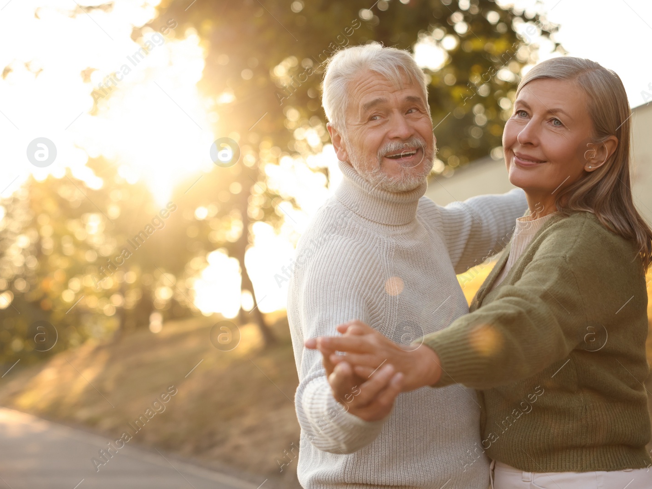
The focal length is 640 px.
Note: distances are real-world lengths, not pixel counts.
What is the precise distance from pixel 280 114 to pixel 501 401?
6644 millimetres

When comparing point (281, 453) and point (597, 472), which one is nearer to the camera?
point (597, 472)

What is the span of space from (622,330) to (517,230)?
0.62 meters

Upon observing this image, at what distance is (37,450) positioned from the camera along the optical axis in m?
13.3

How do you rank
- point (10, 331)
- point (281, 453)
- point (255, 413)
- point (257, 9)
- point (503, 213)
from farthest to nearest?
point (10, 331) > point (255, 413) > point (281, 453) > point (257, 9) > point (503, 213)

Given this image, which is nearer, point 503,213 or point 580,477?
point 580,477

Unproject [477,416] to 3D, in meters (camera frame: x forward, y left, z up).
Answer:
(2.49, -0.59, -0.66)

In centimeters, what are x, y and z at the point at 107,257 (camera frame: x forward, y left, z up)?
(2504, 859, -50)

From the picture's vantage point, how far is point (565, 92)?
2.29 metres

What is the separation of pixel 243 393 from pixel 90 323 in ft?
129

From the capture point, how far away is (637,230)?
2193 millimetres

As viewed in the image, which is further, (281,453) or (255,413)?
(255,413)

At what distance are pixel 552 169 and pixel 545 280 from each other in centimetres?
66

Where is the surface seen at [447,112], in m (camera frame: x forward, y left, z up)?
(8.66, -1.64, 1.78)

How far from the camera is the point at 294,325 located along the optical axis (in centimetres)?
245

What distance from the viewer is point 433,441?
2.32 metres

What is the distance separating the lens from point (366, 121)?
2540 mm

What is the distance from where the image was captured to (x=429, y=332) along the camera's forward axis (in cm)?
235

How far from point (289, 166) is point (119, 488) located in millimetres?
8716

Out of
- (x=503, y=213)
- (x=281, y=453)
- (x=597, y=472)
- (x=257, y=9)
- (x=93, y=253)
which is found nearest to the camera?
(x=597, y=472)

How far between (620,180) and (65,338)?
141 feet

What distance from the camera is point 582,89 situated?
2.28 m

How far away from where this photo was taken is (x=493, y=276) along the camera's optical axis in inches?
99.6
